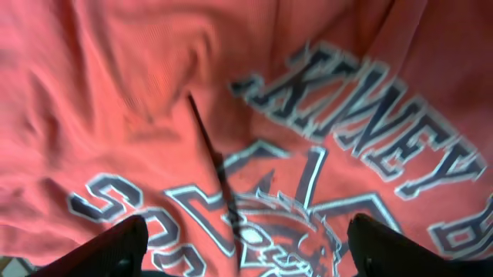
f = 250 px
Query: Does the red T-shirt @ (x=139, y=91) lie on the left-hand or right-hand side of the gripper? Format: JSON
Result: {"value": "left"}
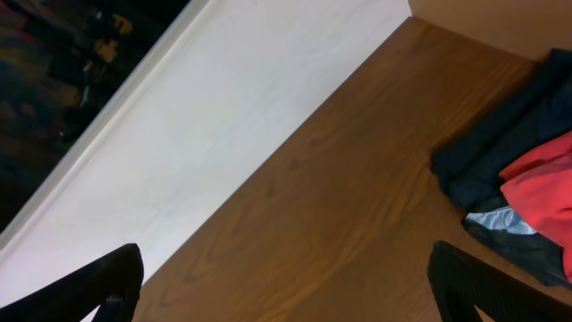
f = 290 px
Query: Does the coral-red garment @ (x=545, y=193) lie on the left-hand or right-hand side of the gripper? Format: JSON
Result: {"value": "right"}
